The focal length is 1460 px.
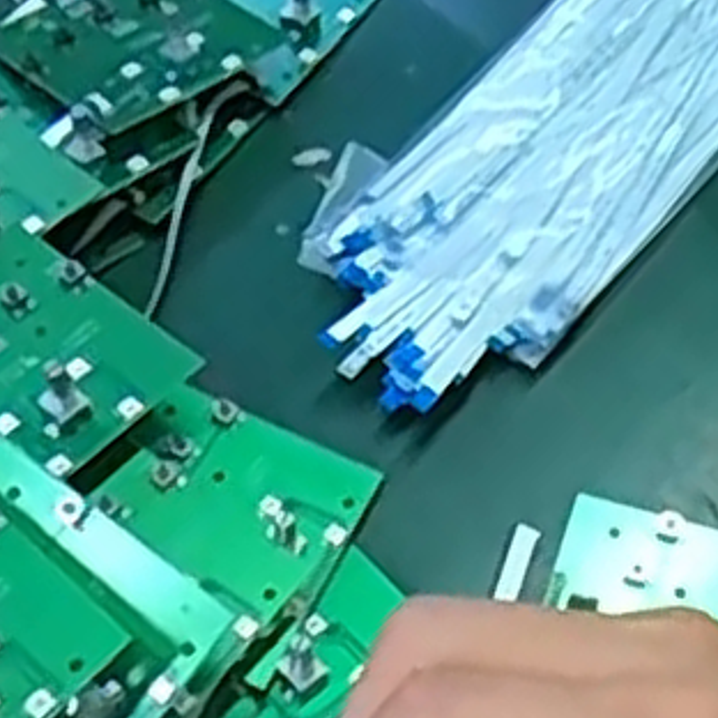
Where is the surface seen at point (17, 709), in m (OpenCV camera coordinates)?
(-0.078, 0.081, 0.348)

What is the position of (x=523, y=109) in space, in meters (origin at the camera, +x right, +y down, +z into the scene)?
(0.057, -0.086, 0.505)

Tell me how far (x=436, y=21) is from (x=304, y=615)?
0.243 metres

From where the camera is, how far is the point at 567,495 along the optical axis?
1.429ft

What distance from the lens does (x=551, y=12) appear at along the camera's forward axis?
0.540m

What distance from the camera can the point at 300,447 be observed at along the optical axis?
17.48 inches

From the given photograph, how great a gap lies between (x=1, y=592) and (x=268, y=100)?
0.224 m

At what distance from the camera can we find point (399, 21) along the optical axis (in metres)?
0.550

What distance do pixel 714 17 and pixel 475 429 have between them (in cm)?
19.6

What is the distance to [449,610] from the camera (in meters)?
0.239

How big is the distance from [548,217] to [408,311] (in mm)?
61

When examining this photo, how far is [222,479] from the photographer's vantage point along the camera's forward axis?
0.438 meters

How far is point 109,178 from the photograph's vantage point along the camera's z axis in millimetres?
485

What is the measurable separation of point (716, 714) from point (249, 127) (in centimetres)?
34.9

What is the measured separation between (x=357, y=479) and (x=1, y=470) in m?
0.102

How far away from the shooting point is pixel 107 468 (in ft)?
1.388

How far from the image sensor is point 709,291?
19.06 inches

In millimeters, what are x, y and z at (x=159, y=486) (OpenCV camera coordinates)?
(-55, 36, 421)
